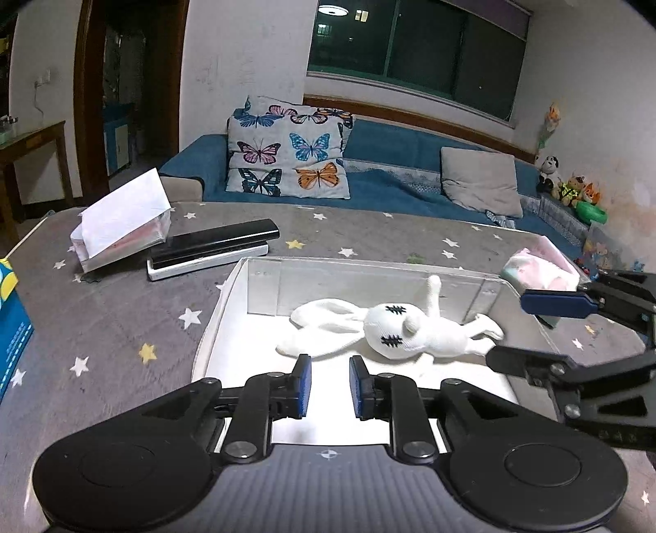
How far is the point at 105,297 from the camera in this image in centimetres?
28.4

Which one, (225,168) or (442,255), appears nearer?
(442,255)

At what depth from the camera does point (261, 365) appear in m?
0.254

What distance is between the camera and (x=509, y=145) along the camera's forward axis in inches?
85.01

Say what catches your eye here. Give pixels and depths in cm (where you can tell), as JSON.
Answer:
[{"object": "white folded packet", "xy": [119, 222], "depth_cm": 28.6}, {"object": "white plush rabbit", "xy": [394, 332], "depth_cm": 25.4}, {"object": "clear-walled container", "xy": [369, 283]}, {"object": "pink packet", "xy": [537, 271], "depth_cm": 36.6}]

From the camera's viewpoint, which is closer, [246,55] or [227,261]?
[227,261]

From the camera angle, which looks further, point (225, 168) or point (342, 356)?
point (225, 168)

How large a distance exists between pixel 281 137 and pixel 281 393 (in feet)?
5.009

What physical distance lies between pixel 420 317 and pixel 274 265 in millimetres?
138

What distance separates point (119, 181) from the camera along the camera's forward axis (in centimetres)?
224.0

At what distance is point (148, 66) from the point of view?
2.263 m

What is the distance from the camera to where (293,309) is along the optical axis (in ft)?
0.982

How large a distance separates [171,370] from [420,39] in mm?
2898

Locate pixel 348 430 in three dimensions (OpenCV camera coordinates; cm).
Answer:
(1.4, 10.8, 21.6)

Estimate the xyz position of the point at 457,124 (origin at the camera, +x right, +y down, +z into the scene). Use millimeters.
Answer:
(1059, -1365, 2118)

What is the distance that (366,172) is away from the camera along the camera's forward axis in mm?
1721

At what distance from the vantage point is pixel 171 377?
229mm

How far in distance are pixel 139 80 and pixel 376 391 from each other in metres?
3.955
